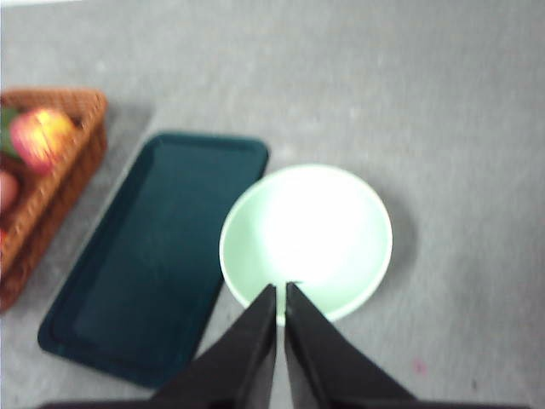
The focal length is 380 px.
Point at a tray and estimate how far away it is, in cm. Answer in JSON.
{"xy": [153, 280], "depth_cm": 37.2}
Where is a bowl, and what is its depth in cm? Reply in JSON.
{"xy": [306, 239], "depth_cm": 36.4}
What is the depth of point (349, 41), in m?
0.491
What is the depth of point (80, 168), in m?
0.436
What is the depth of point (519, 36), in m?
0.429
